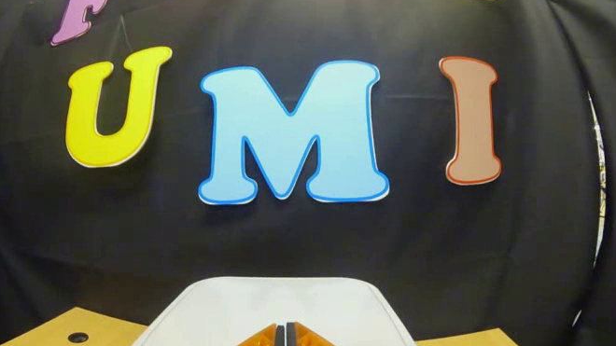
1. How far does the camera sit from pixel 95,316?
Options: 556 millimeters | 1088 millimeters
556 millimeters
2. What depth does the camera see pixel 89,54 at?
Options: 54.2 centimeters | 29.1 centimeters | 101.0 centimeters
54.2 centimeters
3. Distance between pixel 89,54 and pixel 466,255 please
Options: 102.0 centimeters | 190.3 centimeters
102.0 centimeters
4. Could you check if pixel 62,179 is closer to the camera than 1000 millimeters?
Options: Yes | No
Yes
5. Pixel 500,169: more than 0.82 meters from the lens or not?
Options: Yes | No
No
